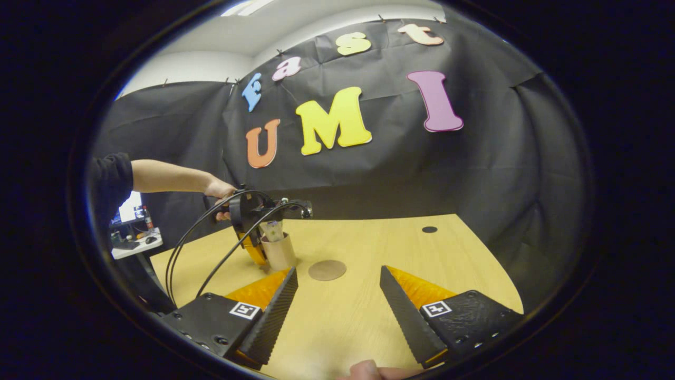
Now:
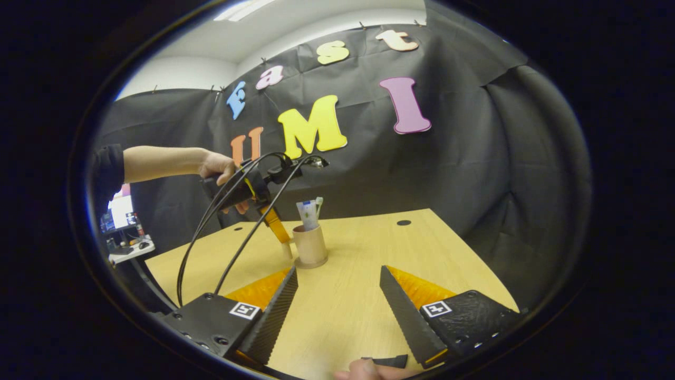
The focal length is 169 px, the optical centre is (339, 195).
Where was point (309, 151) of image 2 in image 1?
[329, 146]
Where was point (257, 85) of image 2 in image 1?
[273, 77]
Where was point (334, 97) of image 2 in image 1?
[357, 89]
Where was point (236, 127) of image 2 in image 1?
[252, 120]
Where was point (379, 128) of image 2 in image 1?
[408, 124]
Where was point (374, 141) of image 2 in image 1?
[401, 138]
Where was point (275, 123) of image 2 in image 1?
[293, 115]
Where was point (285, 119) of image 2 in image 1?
[304, 111]
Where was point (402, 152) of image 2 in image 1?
[431, 151]
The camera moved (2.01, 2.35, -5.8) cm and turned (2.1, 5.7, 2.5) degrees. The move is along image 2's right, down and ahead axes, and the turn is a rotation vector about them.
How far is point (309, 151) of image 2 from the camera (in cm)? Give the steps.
In image 1: (329, 146)
Lens distortion: too large to triangulate
Estimated depth ~ 75.6 cm
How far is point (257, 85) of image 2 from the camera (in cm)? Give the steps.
In image 1: (273, 77)
Lens distortion: too large to triangulate
Estimated depth ~ 83.2 cm
